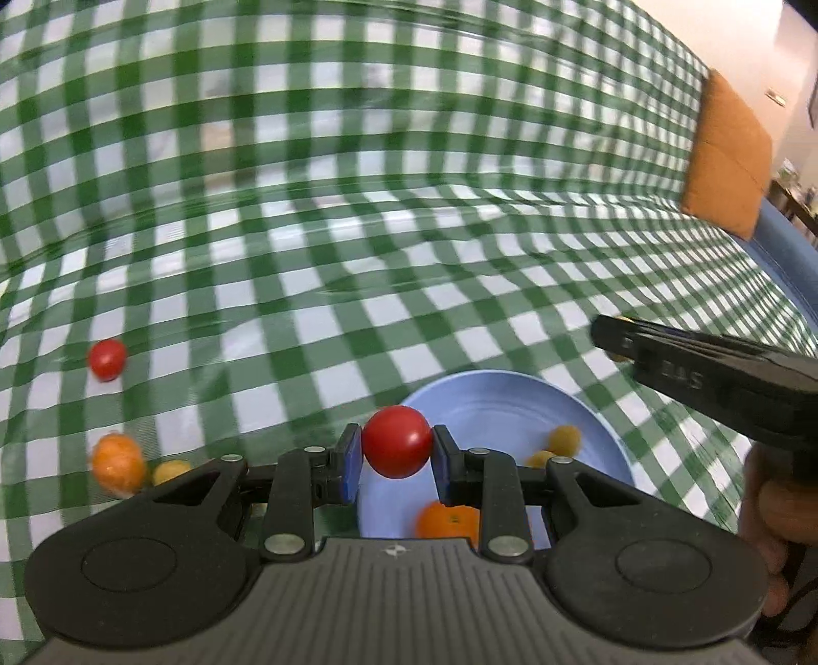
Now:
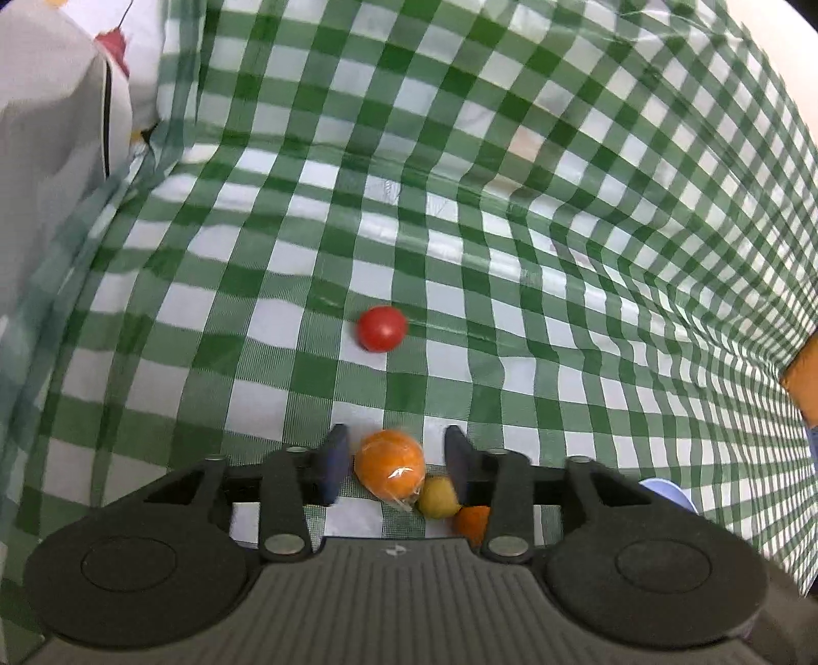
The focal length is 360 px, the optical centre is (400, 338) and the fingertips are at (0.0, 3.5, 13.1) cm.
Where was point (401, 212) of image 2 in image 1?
[135, 255]
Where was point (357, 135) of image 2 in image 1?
[86, 216]
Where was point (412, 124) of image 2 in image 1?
[117, 181]
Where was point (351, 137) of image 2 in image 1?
[84, 219]
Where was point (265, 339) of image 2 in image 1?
[38, 406]
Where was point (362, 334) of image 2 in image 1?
[95, 371]
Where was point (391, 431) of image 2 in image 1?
[108, 437]
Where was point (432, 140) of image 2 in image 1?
[139, 184]
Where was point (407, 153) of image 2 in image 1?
[127, 205]
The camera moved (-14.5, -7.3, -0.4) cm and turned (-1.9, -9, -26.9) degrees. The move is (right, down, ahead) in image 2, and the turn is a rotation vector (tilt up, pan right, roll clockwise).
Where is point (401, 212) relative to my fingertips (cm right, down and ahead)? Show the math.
Match in image 1: (135, 255)
Lens distortion: too large to triangulate
Depth ≈ 29.0 cm
Right of the camera ≈ 0.1 cm
Down from the camera ≈ -10.6 cm
From the fingertips = (right, down, depth) - fingertips = (0.1, -10.6, 29.0) - (0.0, 3.5, 13.1) = (0.1, -14.1, 15.9) cm
Between the fingers? no
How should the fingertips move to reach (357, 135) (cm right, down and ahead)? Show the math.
Match in image 1: (86, 216)
Lens distortion: too large to triangulate
Depth ≈ 28.4 cm
Right of the camera ≈ -3.9 cm
Down from the camera ≈ -18.1 cm
From the fingertips = (right, down, depth) - fingertips = (-3.9, -18.1, 28.4) - (0.0, 3.5, 13.1) = (-3.9, -21.6, 15.3) cm
Between the fingers? no
